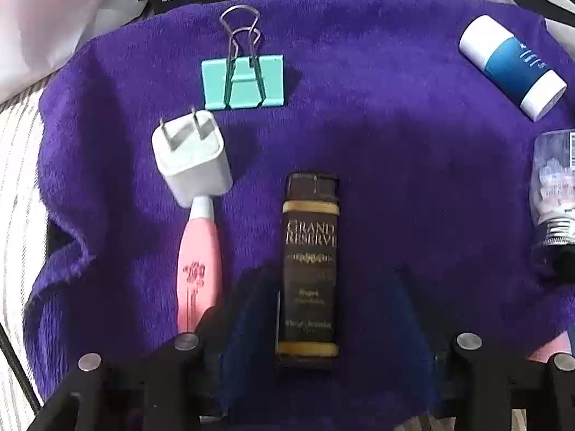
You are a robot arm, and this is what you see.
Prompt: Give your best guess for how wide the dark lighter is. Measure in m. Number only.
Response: 0.020

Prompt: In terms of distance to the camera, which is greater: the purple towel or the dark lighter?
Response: purple towel

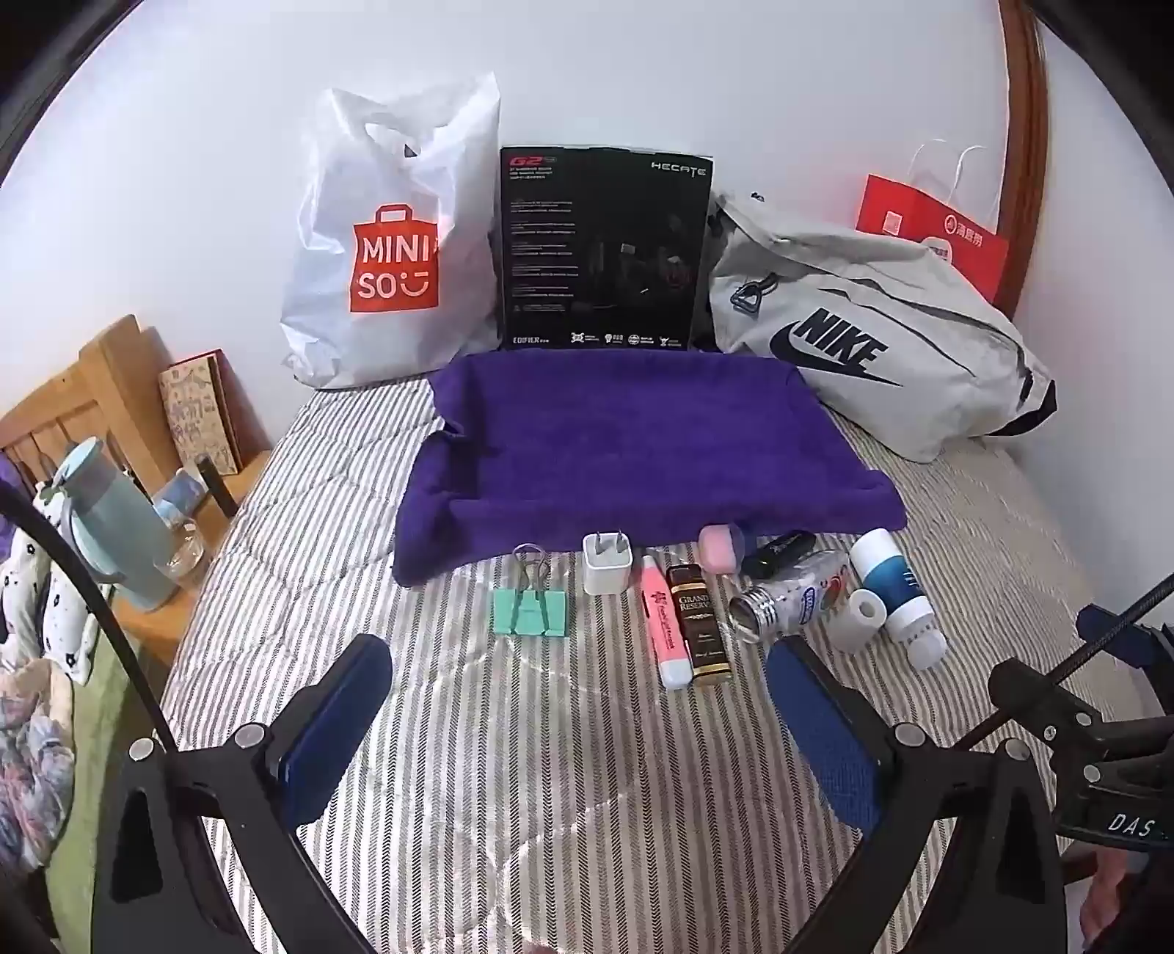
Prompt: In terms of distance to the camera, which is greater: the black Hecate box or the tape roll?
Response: black Hecate box

